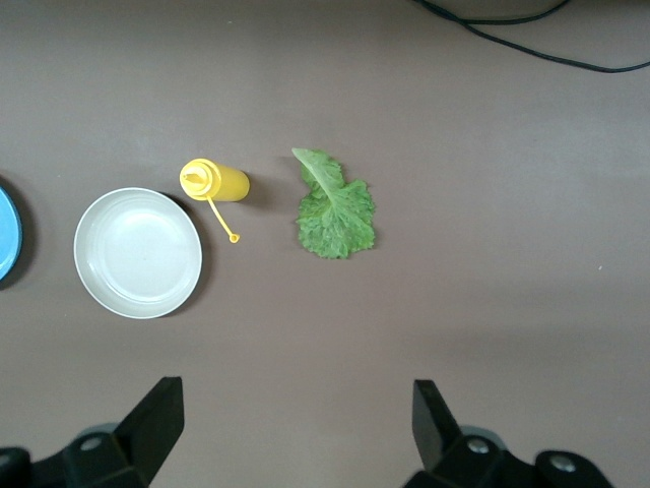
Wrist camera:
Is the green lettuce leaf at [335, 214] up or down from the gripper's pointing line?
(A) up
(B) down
(A)
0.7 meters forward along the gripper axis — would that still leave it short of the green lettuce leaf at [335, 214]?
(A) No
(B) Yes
(A)
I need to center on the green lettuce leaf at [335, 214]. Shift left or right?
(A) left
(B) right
(B)
